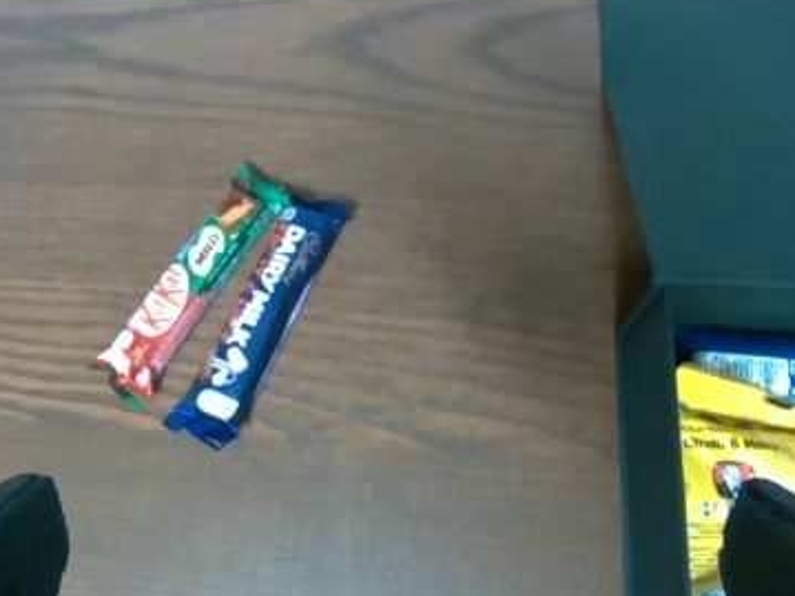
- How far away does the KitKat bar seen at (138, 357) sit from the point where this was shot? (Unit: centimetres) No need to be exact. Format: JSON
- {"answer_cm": 38}
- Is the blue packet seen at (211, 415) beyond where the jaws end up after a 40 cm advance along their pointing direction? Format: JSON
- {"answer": false}
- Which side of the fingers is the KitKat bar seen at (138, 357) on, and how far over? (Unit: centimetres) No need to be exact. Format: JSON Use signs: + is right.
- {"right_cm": -13}
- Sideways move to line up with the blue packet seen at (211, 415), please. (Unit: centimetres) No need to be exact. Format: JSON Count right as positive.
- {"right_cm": -9}
